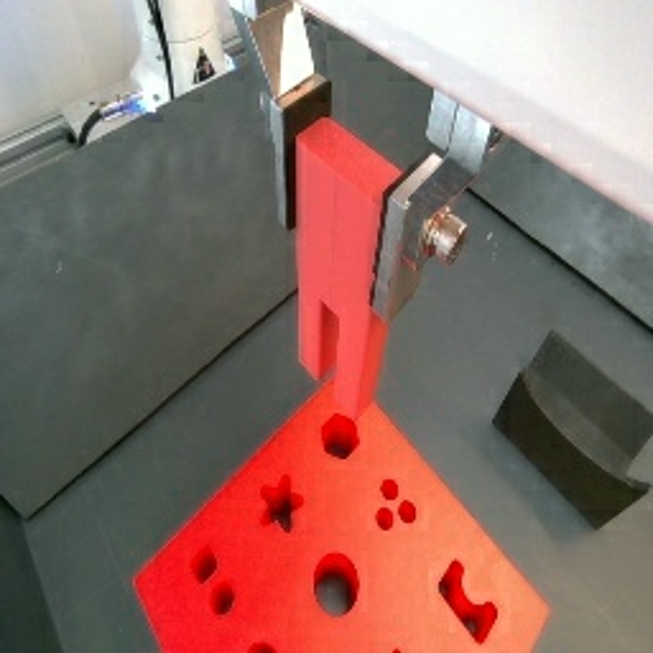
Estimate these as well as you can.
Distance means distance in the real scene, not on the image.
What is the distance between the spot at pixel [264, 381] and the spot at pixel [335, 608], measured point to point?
I'd say 19.1 cm.

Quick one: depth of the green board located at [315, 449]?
The camera can't see the green board from here.

